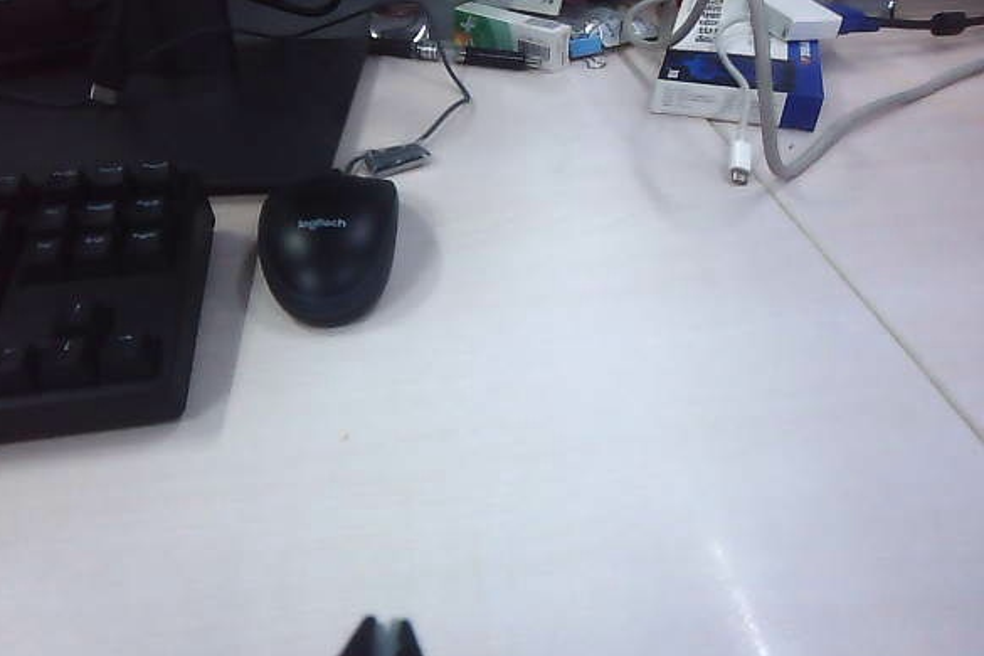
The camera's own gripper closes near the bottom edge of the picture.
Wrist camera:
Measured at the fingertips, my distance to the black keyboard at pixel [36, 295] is 261 millimetres.
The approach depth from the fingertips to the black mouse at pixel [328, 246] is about 228 millimetres.
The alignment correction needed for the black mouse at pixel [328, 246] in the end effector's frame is 48 millimetres left and 46 millimetres down.
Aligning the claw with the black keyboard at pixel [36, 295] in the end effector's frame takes 157 millimetres left and 56 millimetres down.
